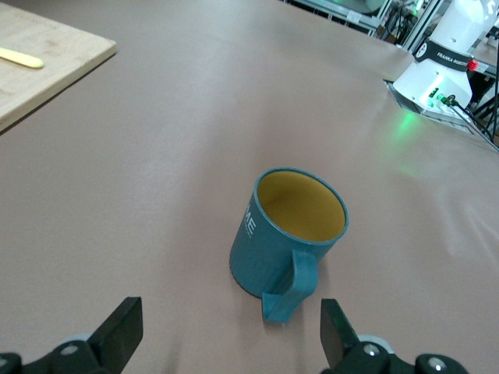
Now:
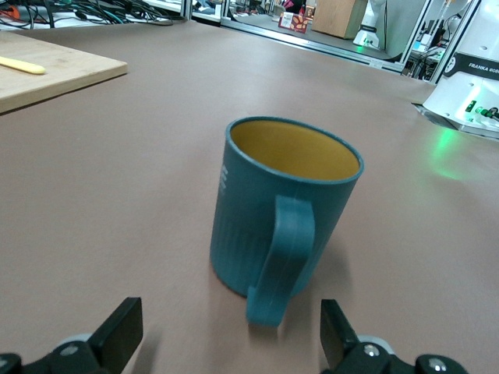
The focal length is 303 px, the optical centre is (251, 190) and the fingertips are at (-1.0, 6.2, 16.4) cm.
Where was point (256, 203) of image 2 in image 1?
[277, 251]
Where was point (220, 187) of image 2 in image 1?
[246, 229]
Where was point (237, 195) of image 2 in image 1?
[262, 242]
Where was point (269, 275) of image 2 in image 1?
[286, 300]
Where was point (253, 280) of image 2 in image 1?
[266, 289]
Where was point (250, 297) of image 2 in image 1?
[265, 300]
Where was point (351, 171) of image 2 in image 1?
[340, 227]
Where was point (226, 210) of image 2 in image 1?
[250, 245]
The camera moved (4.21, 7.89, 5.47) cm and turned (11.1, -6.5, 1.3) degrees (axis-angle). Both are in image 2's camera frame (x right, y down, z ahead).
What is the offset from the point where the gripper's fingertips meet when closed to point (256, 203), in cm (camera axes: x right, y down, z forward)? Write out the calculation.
Same point in image 1: (277, 251)
Lens distortion: small
With the camera's turn undone = (277, 251) rotated by (-11.1, 6.5, -1.3) degrees = (317, 316)
Parallax in y = 316 - 203 = 113 px
Pixels from centre = 316 - 190 = 126 px
Depth = (focal length * move down - pixels from centre * move ahead) / parallax = (303 * 7.89 - 126 * 5.47) / 113 = (2390.67 - 689.22) / 113 = 1701.45 / 113 = 15.1 cm
Right of the camera = (x - centre x) * depth / focal length = (256 - 251) * 15.1 / 303 = 0.2 cm
Down from the camera = (y - centre y) * depth / focal length = (203 - 190) * 15.1 / 303 = 0.6 cm
Offset = (right, down, depth) - fingertips = (0.2, 0.6, 15.1) - (-1.0, 6.2, 16.4) = (1.2, -5.6, -1.3) cm
Between the fingers? no
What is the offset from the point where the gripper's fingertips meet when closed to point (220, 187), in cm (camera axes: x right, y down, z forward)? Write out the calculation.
Same point in image 1: (246, 229)
Lens distortion: small
With the camera's turn undone = (246, 229) rotated by (-11.1, 6.5, -1.3) degrees = (283, 291)
Parallax in y = 291 - 187 = 104 px
Pixels from centre = 291 - 190 = 101 px
Depth = (focal length * move down - pixels from centre * move ahead) / parallax = (303 * 7.89 - 101 * 5.47) / 104 = (2390.67 - 552.47) / 104 = 1838.2 / 104 = 17.7 cm
Right of the camera = (x - centre x) * depth / focal length = (220 - 251) * 17.7 / 303 = -1.8 cm
Down from the camera = (y - centre y) * depth / focal length = (187 - 190) * 17.7 / 303 = -0.2 cm
Offset = (right, down, depth) - fingertips = (-1.8, -0.2, 17.7) - (-1.0, 6.2, 16.4) = (-0.8, -6.4, 1.3) cm
Between the fingers? no
